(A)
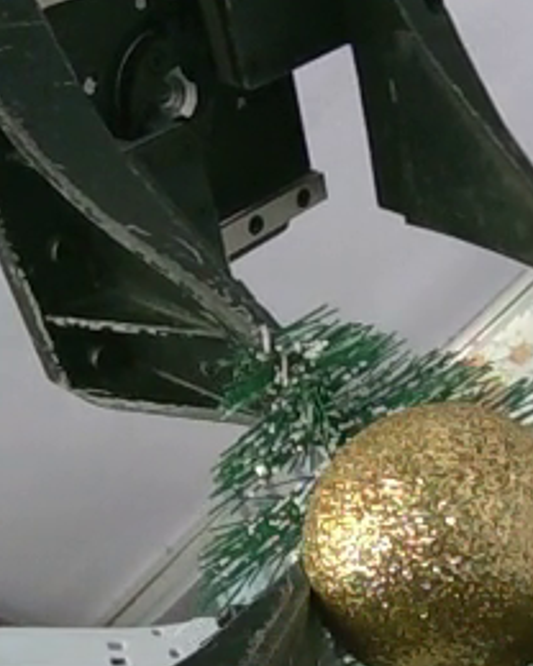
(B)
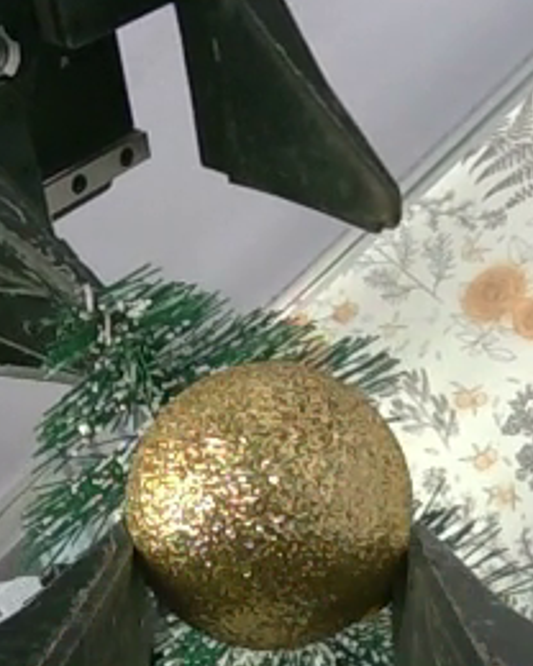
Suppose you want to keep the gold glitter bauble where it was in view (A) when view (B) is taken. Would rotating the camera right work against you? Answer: yes
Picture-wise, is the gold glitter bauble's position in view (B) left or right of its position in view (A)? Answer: left
